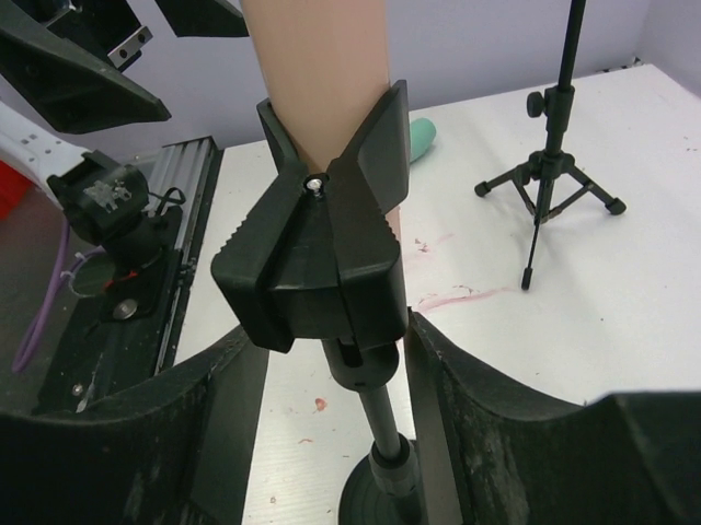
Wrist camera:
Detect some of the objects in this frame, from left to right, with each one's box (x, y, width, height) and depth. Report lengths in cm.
1. beige cylinder: [241, 0, 149, 172], 10.0 cm
2. green object: [410, 118, 26, 45], 59.3 cm
3. black tripod: [474, 0, 153, 290], 41.2 cm

